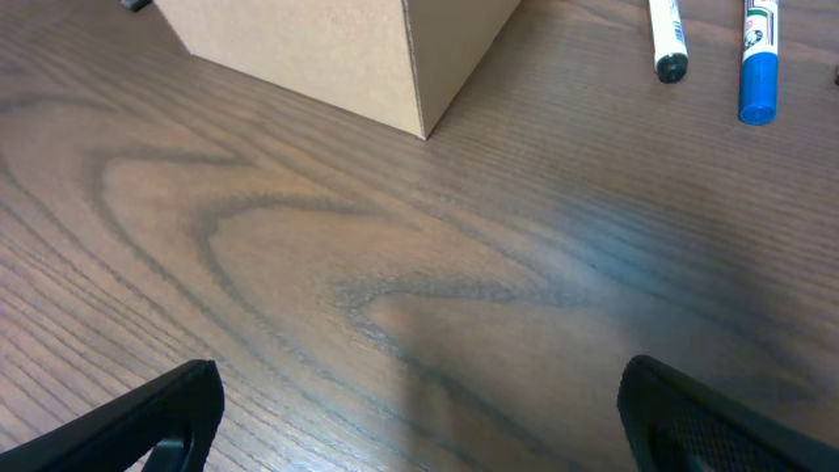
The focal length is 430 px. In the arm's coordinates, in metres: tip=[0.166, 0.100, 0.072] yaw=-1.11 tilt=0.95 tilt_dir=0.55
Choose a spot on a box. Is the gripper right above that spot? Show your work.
Box: pixel (380, 57)
Where the gripper would land: (441, 427)
Error right in the image ≈ -0.021 m
Error up in the image ≈ 0.152 m
Image right, in the arm's axes = (cos(yaw), sin(yaw)) = (cos(-1.11), sin(-1.11)) = (0.445, -0.896)
Image up, in the arm's axes = (-sin(yaw), cos(yaw)) = (0.896, 0.445)
Move = error right × image right + error up × image up = -0.021 × (0.445, -0.896) + 0.152 × (0.896, 0.445) = (0.127, 0.086) m
New position = tip + move = (0.166, 0.100) + (0.127, 0.086) = (0.293, 0.186) m
Distance to move = √(0.127² + 0.086²) = 0.153 m
Lined up (within 0.02 m)? 0.153 ≥ 0.02, so no
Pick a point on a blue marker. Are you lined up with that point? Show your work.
Blue marker: pixel (758, 76)
Where the gripper would land: (441, 427)
Error right in the image ≈ 0.168 m
Error up in the image ≈ 0.163 m
Image right, in the arm's axes = (cos(yaw), sin(yaw)) = (cos(-1.11), sin(-1.11)) = (0.445, -0.896)
Image up, in the arm's axes = (-sin(yaw), cos(yaw)) = (0.896, 0.445)
Move = error right × image right + error up × image up = 0.168 × (0.445, -0.896) + 0.163 × (0.896, 0.445) = (0.221, -0.078) m
New position = tip + move = (0.166, 0.100) + (0.221, -0.078) = (0.387, 0.022) m
Distance to move = √(0.221² + (-0.078)²) = 0.234 m
Lined up (within 0.02 m)? 0.234 ≥ 0.02, so no
